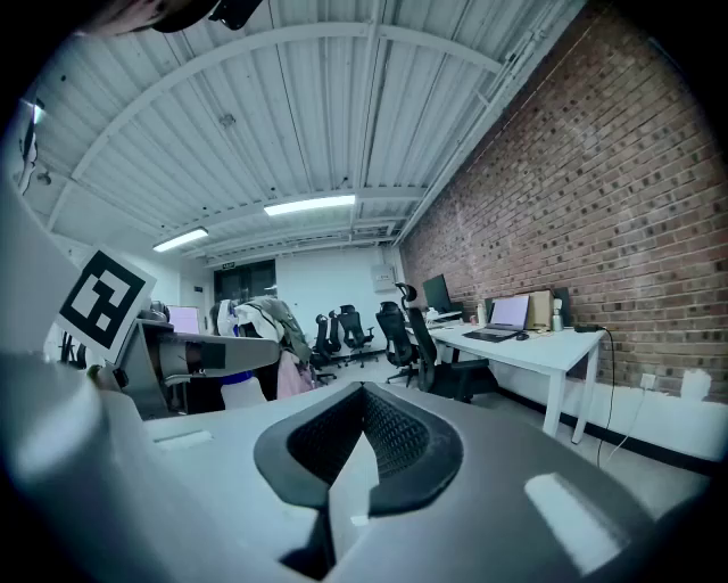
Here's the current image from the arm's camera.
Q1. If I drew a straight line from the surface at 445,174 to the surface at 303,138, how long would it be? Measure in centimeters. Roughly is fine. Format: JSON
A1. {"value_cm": 157}

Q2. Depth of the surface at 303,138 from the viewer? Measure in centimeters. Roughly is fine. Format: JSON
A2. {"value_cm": 133}

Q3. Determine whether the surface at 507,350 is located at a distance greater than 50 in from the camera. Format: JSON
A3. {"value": false}

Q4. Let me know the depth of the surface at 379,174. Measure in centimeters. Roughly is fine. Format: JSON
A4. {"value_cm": 207}

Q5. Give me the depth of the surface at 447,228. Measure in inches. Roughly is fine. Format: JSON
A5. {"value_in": 79}

